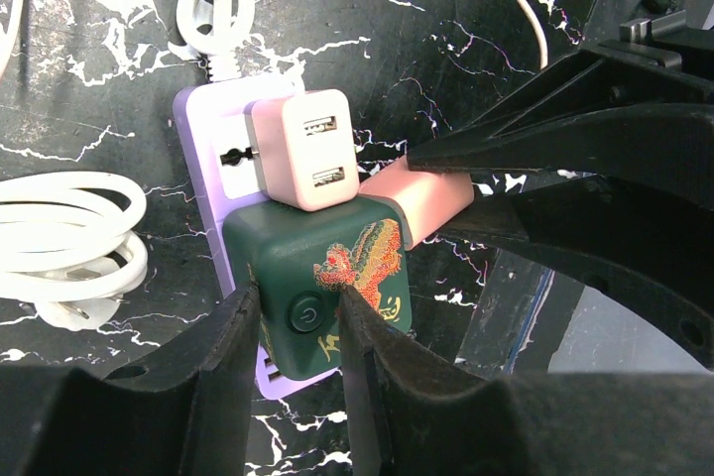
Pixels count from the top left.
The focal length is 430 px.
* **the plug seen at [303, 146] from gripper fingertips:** 2.0 in.
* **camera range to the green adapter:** 5.5 in.
